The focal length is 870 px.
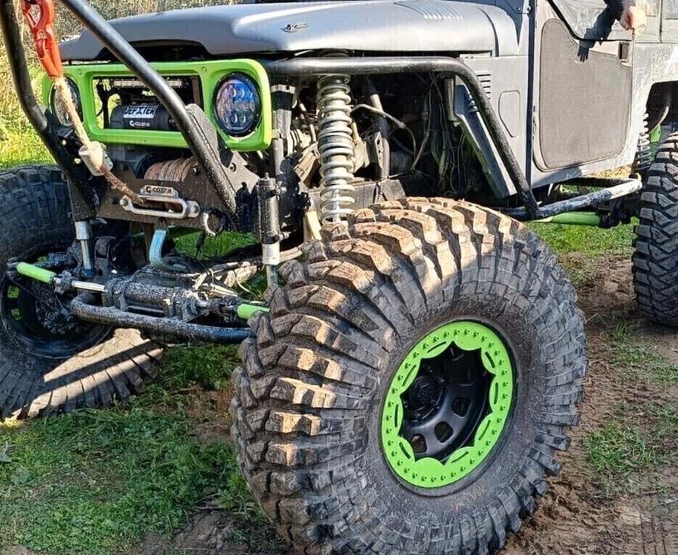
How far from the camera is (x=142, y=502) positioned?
3.26 metres

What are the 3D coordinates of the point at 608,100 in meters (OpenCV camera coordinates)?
(1.33, -0.87, 4.42)

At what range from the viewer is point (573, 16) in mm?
3943

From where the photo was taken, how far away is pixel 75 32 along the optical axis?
39.0 feet

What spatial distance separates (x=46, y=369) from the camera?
403 cm

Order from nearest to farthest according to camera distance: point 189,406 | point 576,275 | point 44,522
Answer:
point 44,522 → point 189,406 → point 576,275

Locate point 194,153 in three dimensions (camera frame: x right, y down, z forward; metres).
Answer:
(-0.47, -0.40, 2.84)

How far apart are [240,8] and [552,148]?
5.05 feet

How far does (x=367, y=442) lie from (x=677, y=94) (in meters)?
4.09

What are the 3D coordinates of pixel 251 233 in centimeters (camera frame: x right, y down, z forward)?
(-31, -15, 308)

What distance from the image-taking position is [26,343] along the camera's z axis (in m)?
4.00

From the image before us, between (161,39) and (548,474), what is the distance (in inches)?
80.3

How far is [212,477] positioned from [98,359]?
1037mm

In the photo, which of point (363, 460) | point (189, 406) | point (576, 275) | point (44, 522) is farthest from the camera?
point (576, 275)

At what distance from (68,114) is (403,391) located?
1460 mm

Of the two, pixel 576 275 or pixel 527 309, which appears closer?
pixel 527 309

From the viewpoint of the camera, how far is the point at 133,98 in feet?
11.3

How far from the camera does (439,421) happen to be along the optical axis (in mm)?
3011

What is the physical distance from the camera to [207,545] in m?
3.02

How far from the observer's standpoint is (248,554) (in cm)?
295

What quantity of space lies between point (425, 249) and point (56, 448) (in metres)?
1.96

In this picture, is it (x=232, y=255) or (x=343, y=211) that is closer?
(x=343, y=211)

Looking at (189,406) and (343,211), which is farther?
(189,406)
